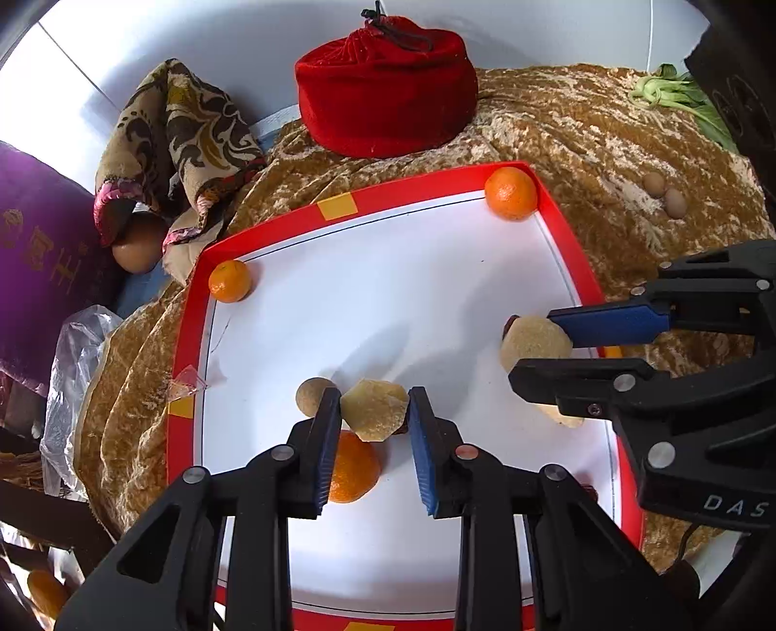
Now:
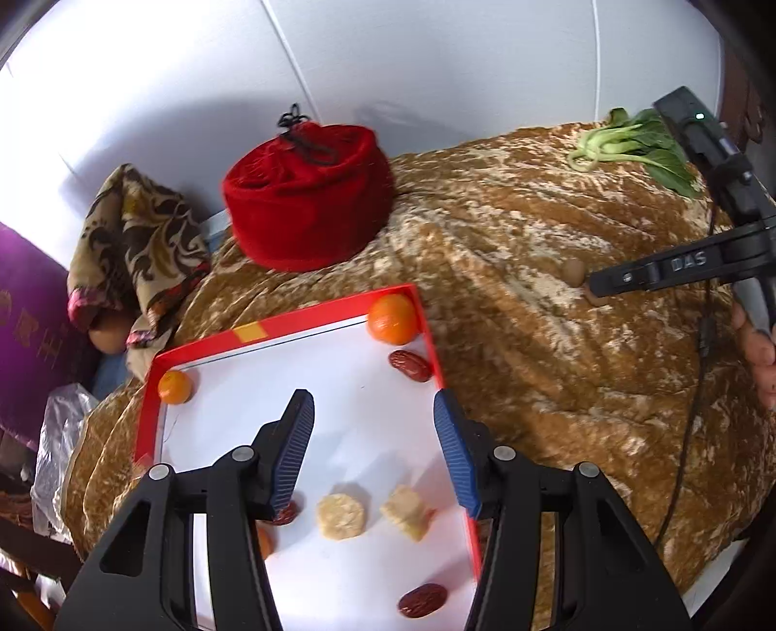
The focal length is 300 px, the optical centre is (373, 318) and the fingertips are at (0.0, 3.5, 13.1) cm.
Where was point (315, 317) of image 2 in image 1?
[419, 190]
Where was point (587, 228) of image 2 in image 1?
[657, 152]
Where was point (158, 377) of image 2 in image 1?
[205, 275]
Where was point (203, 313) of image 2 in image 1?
[265, 202]
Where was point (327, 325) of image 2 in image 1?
[431, 201]
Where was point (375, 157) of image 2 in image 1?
[465, 55]
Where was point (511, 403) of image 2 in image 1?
[626, 286]
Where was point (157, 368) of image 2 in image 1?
[205, 264]
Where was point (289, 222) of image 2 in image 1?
[380, 99]
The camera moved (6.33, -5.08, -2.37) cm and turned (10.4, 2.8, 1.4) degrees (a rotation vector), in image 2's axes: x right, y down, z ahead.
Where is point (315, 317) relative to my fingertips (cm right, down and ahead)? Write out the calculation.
In image 1: (419, 190)
Lens distortion: small
With the camera's turn undone = (419, 190) rotated by (-10.4, -2.8, -1.4) degrees = (400, 250)
Parallax in x = 400 − 315 = 85 px
Pixels from centre = 400 − 373 = 27 px
Depth = (focal length × move right − pixels from centre × move ahead) / parallax = (300 × 6.33 − 27 × (-2.37)) / 85 = (1899 − (-63.99)) / 85 = 1962.99 / 85 = 23.1 cm
Right of the camera = (x − centre x) × depth / focal length = (315 − 373) × 23.1 / 300 = -4.5 cm
Down from the camera = (y − centre y) × depth / focal length = (317 − 318) × 23.1 / 300 = -0.1 cm
Offset = (right, down, depth) − fingertips = (-4.5, -0.1, 23.1) − (0.0, 3.5, 13.1) = (-4.5, -3.6, 10.0) cm
Between the fingers? no
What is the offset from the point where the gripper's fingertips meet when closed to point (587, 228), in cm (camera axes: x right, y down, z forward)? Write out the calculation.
In image 1: (657, 152)
Lens distortion: too large to triangulate
Depth ≈ 21.0 cm
Right of the camera ≈ 19.4 cm
Down from the camera ≈ -8.2 cm
Offset = (right, down, depth) − fingertips = (19.4, -8.2, 21.0) − (0.0, 3.5, 13.1) = (19.4, -11.7, 7.9) cm
Between the fingers? no
